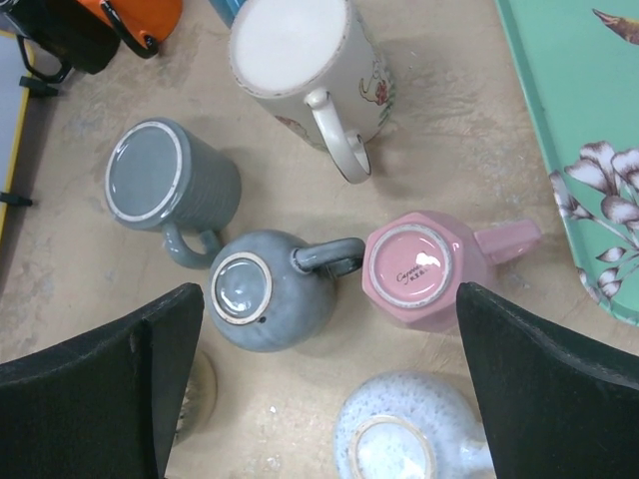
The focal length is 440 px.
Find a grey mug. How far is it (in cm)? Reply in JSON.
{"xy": [171, 179], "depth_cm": 36.2}
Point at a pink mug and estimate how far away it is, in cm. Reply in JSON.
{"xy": [426, 254], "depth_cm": 24.1}
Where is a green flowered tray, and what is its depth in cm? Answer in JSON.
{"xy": [632, 65], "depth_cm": 30.7}
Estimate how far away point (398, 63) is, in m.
0.387
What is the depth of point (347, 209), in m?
0.385
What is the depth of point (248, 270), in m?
0.314
